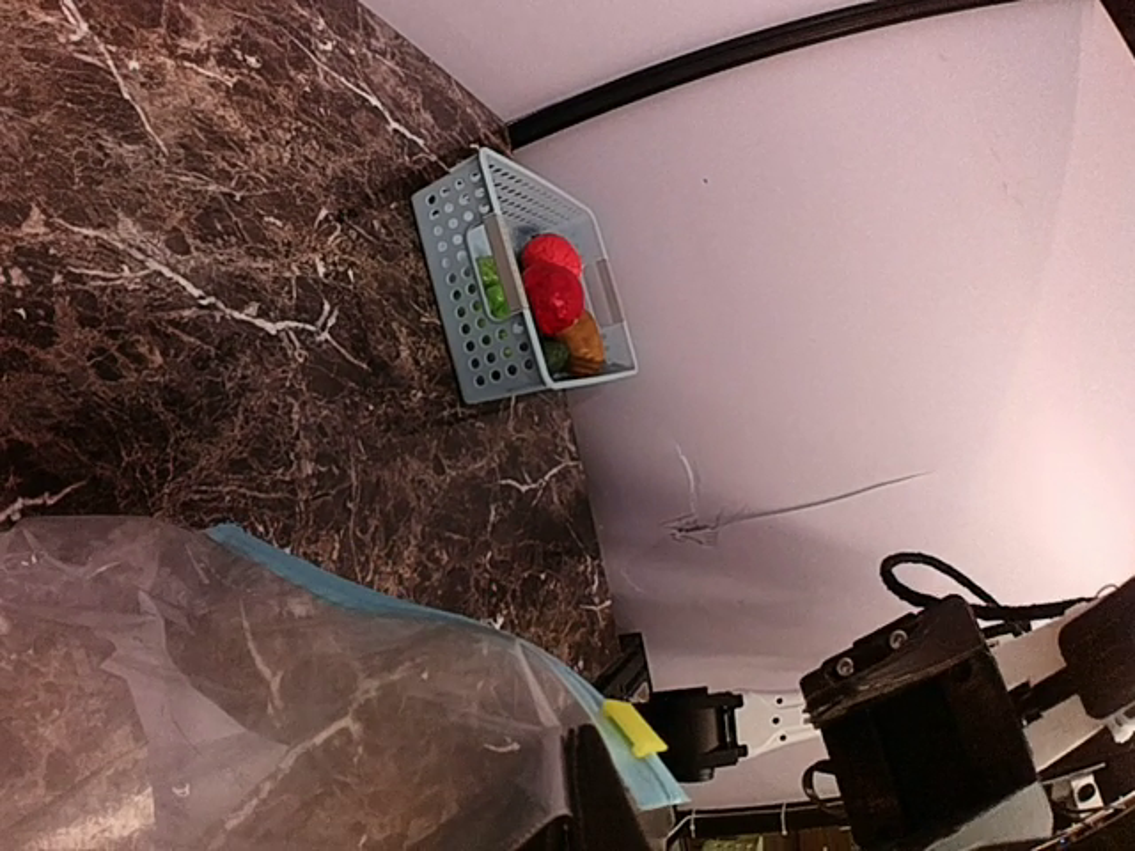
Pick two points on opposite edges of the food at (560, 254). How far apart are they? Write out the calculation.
Actual size ~ 6.3 cm
Opposite edges: (525, 247), (581, 259)
Apparent size = sqrt((581 - 525)**2 + (259 - 247)**2) = 57 px
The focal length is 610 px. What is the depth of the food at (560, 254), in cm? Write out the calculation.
Depth = focal length * actual size / apparent size = 610 * 6.3 / 57 = 67.4 cm
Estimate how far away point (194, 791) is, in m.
0.201
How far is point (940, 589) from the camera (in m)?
0.605
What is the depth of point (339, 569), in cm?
33.0
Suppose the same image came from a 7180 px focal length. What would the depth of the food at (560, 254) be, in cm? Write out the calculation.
Depth = focal length * actual size / apparent size = 7180 * 6.3 / 57 = 793.6 cm
